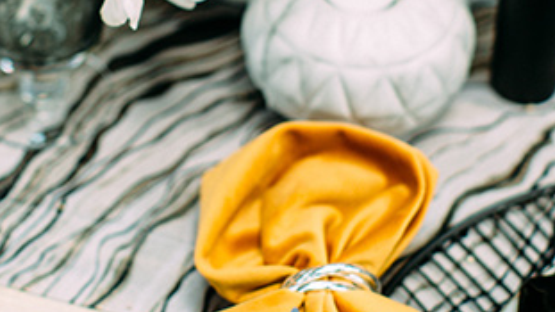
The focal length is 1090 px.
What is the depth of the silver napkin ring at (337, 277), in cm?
54.3
